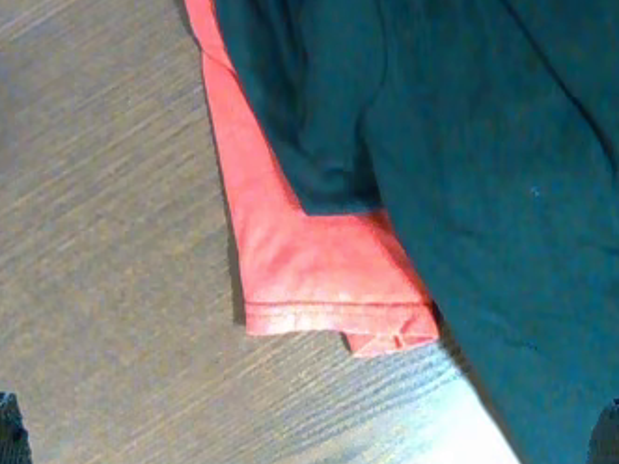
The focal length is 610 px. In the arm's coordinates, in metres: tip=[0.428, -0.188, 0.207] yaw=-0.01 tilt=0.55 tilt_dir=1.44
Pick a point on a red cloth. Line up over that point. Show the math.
Red cloth: at (327, 276)
Spot straight below the gripper: (278, 326)
Offset right in the picture ≈ 0.024 m
Offset up in the picture ≈ 0.024 m
Picture right, in the arm's axes = (cos(yaw), sin(yaw)) = (cos(-0.01), sin(-0.01)) = (1.000, -0.010)
Picture up, in the arm's axes = (-sin(yaw), cos(yaw)) = (0.010, 1.000)
Move = offset right × picture right + offset up × picture up = 0.024 × (1.000, -0.010) + 0.024 × (0.010, 1.000) = (0.024, 0.024) m
Goal = tip + move = (0.428, -0.188) + (0.024, 0.024) = (0.452, -0.164) m
Length of the move = √(0.024² + 0.024²) = 0.034 m
Lined up before the move (within 0.02 m)? 0.034 ≥ 0.02, so no
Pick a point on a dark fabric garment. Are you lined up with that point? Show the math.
Dark fabric garment: at (496, 79)
Spot straight below the gripper: (278, 326)
Offset right in the picture ≈ 0.103 m
Offset up in the picture ≈ 0.118 m
Picture right, in the arm's axes = (cos(yaw), sin(yaw)) = (cos(-0.01), sin(-0.01)) = (1.000, -0.010)
Picture up, in the arm's axes = (-sin(yaw), cos(yaw)) = (0.010, 1.000)
Move = offset right × picture right + offset up × picture up = 0.103 × (1.000, -0.010) + 0.118 × (0.010, 1.000) = (0.104, 0.117) m
Goal = tip + move = (0.428, -0.188) + (0.104, 0.117) = (0.532, -0.071) m
Length of the move = √(0.104² + 0.117²) = 0.157 m
Lined up (within 0.02 m)? 0.157 ≥ 0.02, so no
